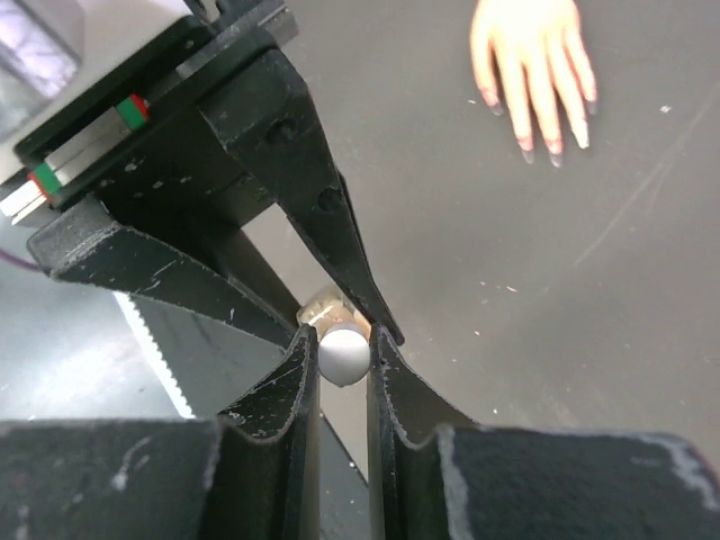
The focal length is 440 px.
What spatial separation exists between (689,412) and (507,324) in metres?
0.154

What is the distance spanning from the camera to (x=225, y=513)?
41 mm

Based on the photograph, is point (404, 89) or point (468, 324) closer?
point (468, 324)

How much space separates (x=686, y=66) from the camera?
1.210 feet

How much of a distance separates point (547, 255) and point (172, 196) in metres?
0.338

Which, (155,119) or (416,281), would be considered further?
(416,281)

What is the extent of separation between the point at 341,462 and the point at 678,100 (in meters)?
0.433

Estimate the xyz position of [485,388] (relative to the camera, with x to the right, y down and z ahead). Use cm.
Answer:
(11.0, 10.1, 38.7)

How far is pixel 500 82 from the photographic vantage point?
1.308ft

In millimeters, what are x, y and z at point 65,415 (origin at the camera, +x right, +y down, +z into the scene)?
(-326, 157, 483)

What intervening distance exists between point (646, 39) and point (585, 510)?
18.58 inches

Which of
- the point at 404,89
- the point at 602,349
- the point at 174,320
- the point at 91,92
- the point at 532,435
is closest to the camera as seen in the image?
the point at 532,435

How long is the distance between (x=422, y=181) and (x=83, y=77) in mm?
351

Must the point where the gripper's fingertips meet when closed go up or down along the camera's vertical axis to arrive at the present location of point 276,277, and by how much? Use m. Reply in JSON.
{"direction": "up", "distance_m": 0.019}

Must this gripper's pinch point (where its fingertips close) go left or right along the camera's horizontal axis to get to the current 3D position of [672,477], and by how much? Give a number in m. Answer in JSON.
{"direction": "right", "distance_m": 0.027}

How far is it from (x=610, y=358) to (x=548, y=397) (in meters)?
0.060

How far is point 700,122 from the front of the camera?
363 mm

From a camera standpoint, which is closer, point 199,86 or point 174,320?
point 199,86

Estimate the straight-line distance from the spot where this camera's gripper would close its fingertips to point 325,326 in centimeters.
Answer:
1.0

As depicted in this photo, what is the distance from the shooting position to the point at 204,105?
95 millimetres

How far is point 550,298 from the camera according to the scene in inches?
14.95

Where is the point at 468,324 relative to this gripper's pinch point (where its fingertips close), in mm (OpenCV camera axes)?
(101, 25, 245)

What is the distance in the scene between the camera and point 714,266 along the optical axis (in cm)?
35.2

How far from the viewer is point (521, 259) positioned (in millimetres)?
388

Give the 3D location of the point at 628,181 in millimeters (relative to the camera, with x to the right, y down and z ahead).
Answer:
(229, -79, 372)

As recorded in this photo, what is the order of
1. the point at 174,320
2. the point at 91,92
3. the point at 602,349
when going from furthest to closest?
the point at 174,320 → the point at 602,349 → the point at 91,92

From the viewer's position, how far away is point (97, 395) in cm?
47.6
